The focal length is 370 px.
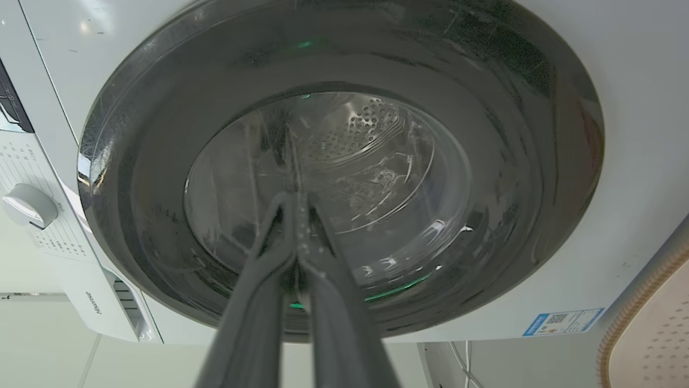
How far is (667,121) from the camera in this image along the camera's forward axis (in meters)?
0.416

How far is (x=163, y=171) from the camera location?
32.1 cm

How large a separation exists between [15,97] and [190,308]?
314 millimetres

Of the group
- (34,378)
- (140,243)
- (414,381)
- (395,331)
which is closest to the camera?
(140,243)

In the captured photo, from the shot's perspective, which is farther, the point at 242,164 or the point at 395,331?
the point at 395,331

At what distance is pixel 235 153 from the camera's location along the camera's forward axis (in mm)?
373

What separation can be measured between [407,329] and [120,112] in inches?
18.22

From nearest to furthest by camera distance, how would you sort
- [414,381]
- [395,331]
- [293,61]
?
1. [293,61]
2. [395,331]
3. [414,381]

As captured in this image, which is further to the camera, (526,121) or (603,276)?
(603,276)

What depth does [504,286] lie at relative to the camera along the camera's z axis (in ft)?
1.605

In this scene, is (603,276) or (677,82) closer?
(677,82)

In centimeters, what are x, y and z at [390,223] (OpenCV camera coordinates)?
(5.7, 3.7, 49.2)

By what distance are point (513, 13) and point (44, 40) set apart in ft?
1.171

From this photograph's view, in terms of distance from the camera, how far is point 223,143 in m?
0.356

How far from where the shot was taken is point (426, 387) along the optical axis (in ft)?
4.653

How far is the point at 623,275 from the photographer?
0.598 m

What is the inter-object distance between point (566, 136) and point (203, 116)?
0.308 metres

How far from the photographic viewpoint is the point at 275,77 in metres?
0.269

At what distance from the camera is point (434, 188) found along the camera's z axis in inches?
17.21

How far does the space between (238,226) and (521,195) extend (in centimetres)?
31.3

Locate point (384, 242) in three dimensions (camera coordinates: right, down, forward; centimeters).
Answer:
(5.1, 6.4, 50.6)

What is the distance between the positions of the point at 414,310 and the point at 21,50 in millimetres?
526

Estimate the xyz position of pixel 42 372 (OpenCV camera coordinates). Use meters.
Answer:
(-0.940, 0.565, 1.020)
